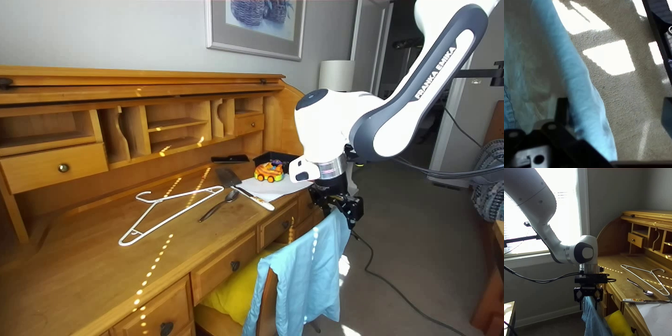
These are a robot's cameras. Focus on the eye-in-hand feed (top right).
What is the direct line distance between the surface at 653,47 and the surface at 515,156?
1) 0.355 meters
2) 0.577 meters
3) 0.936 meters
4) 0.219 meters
3) 0.936 meters
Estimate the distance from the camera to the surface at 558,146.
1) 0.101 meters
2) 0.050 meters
1) 0.101 meters
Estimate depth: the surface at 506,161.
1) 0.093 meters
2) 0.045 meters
1) 0.093 meters
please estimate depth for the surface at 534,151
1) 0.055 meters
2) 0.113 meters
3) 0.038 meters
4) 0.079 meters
2) 0.113 meters
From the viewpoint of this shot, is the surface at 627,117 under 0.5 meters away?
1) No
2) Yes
1) No
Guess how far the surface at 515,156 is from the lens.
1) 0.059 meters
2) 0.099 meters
2) 0.099 meters
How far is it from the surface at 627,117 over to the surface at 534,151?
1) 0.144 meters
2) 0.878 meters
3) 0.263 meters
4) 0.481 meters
2) 0.878 meters
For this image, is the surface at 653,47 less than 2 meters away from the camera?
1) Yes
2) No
1) Yes
